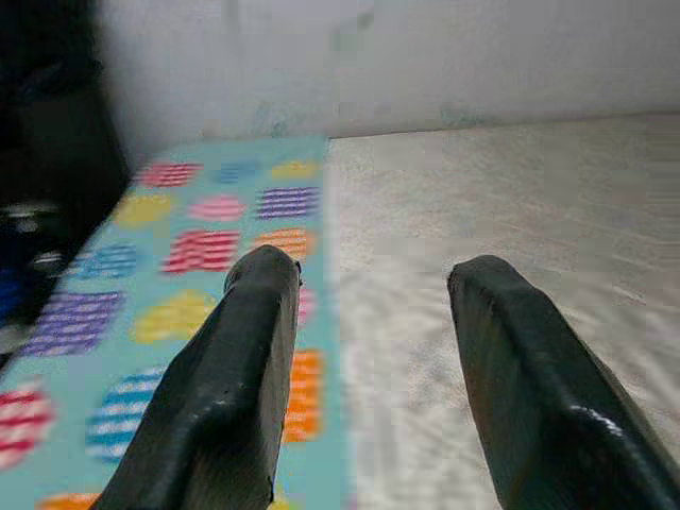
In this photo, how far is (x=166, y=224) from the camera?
0.907 meters

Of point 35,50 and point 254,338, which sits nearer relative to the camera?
point 254,338

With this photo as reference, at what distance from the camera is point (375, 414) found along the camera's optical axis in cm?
52.5

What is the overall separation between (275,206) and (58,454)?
58.1cm

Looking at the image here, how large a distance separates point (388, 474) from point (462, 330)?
429 millimetres

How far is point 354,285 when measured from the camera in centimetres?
72.5

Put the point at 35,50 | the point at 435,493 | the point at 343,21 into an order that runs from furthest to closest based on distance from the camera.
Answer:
1. the point at 343,21
2. the point at 35,50
3. the point at 435,493

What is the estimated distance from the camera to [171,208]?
958 millimetres

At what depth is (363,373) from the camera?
0.576 meters

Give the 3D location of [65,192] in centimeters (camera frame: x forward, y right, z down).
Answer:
(100.3, -63.2, -13.2)

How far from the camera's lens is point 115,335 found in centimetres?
66.1

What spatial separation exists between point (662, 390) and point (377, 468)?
0.356 meters

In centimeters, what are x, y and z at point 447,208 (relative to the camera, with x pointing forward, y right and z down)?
(90.4, 22.5, -8.6)

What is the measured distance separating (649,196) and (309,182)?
2.386 feet

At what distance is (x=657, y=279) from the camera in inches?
26.97

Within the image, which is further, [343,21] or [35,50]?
[343,21]

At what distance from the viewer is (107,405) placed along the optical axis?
0.558m

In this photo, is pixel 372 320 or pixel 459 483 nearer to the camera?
pixel 459 483

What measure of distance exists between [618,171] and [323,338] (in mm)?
819

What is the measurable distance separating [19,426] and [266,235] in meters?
0.475

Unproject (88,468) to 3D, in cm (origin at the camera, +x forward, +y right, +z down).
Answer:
(49.1, -28.2, 24.5)

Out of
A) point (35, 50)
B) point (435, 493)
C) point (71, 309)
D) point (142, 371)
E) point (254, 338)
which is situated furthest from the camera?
point (35, 50)

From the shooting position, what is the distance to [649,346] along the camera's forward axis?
1.892 feet
